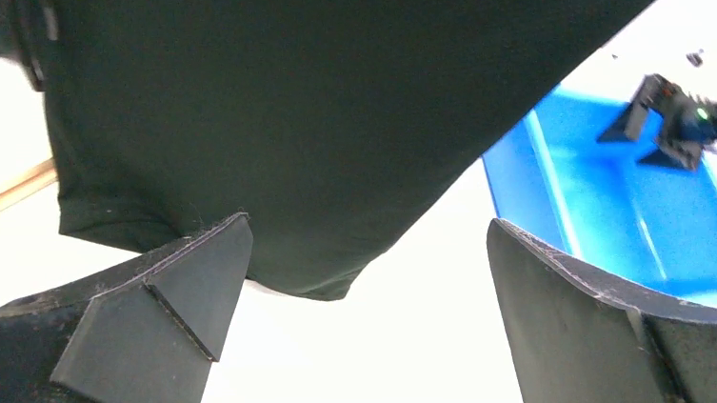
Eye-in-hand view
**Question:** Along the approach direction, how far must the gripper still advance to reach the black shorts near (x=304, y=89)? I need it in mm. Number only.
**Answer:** 78

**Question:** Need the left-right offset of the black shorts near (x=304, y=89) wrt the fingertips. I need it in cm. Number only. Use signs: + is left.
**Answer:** 3.3

